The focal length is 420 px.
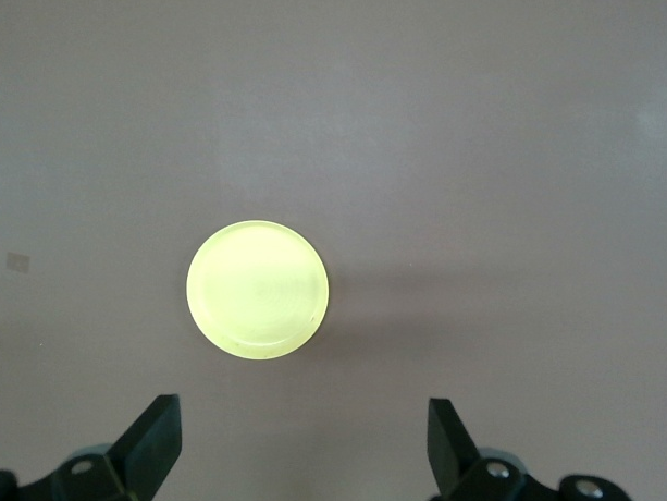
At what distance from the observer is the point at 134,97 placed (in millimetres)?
537

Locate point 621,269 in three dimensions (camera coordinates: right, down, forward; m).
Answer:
(0.391, 0.026, 0.564)

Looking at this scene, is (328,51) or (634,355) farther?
(634,355)

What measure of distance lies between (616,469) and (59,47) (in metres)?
0.949

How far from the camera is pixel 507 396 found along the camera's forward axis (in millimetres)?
586

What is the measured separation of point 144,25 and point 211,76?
10.4 cm

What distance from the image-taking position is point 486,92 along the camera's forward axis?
53.5 centimetres

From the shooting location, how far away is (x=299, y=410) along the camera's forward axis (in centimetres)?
59.0

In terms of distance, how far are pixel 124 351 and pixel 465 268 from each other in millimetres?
480

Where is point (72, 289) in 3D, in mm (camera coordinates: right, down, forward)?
(-354, 53, 568)

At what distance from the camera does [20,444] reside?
0.597m

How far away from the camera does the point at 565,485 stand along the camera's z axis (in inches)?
3.81

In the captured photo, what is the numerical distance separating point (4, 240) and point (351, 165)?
1.554ft

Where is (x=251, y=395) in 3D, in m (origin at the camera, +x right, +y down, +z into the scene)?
(-0.114, 0.204, 0.588)

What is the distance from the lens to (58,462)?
1.969ft

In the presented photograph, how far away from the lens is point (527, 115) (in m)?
0.539

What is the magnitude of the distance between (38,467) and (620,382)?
2.752ft

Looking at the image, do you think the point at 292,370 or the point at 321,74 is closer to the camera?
the point at 321,74

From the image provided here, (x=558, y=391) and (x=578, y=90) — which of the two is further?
(x=558, y=391)

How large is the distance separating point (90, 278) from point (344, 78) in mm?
428

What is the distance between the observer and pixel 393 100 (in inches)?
21.15
